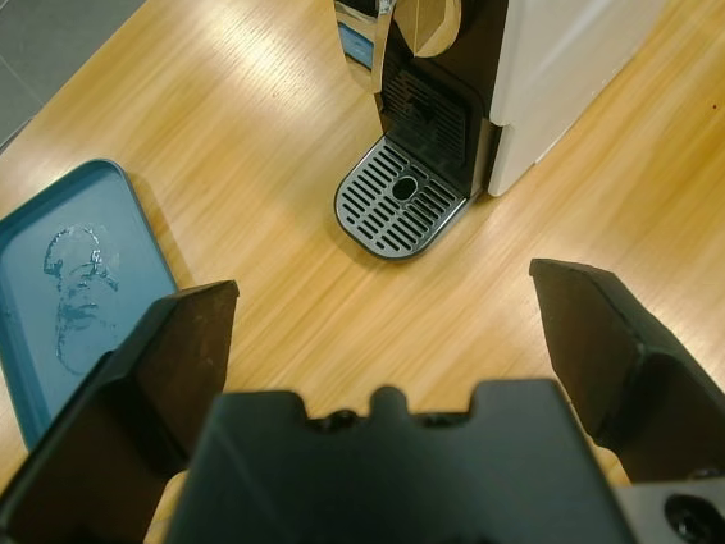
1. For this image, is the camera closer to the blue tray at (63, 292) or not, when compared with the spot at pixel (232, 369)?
No.
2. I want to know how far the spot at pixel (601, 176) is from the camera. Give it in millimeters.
The estimated depth of the spot at pixel (601, 176) from the camera is 284 mm.
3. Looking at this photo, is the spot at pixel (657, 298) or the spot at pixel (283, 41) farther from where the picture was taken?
From the camera's viewpoint, the farther of the spot at pixel (657, 298) and the spot at pixel (283, 41) is the spot at pixel (283, 41).
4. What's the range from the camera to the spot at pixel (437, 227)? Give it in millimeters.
The z-distance from the camera to the spot at pixel (437, 227) is 273 mm.
